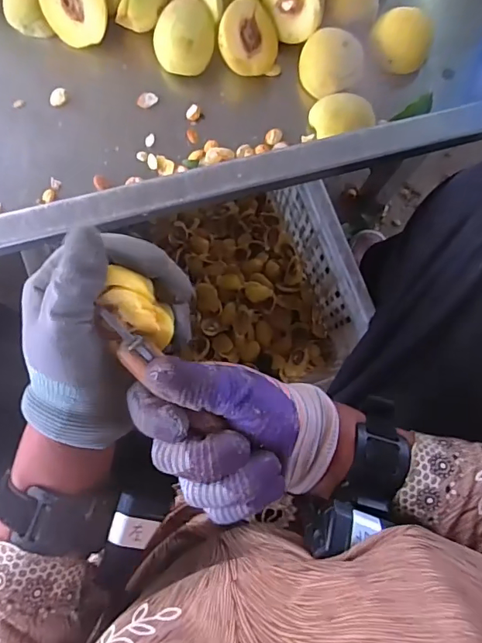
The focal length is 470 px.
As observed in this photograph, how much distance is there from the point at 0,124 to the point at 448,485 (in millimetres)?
480

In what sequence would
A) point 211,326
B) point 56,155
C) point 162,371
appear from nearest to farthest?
point 162,371 < point 56,155 < point 211,326

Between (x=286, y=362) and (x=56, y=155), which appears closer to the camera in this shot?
(x=56, y=155)

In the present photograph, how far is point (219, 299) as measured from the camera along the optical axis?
0.74 meters

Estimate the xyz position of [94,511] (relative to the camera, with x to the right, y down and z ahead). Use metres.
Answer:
(-0.092, 0.119, 0.297)

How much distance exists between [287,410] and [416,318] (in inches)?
6.75

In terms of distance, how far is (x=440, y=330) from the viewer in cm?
37.6

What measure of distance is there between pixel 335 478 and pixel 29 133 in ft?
1.32

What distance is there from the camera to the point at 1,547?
0.905 feet

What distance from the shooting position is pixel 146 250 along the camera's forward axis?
0.892 ft

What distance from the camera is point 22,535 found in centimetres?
27.3

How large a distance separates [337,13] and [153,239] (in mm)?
419

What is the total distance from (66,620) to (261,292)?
1.710 feet

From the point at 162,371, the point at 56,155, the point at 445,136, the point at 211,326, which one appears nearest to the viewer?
the point at 162,371

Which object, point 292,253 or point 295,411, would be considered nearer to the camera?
point 295,411

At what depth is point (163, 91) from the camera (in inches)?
17.65

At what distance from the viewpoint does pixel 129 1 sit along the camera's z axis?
0.41 meters

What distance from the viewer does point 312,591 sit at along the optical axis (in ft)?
0.83

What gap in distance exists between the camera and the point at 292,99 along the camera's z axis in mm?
450

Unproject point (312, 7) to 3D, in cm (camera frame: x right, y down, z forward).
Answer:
(6.3, -27.5, 41.8)

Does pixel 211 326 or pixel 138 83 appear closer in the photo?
pixel 138 83

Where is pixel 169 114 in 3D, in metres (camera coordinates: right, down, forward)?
(-0.067, -0.192, 0.443)

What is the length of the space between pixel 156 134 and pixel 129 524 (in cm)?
33.2
